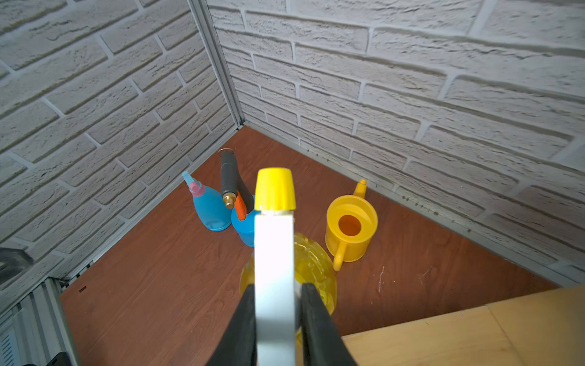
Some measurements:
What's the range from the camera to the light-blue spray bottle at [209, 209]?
It's about 49.5 centimeters away.
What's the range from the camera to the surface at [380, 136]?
It's about 48.6 centimeters away.
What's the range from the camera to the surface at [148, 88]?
It's about 55.9 centimeters away.
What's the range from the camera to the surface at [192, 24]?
It's about 57.7 centimeters away.
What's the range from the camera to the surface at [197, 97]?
It's about 68.4 centimeters away.
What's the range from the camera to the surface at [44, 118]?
It's about 43.2 centimeters away.
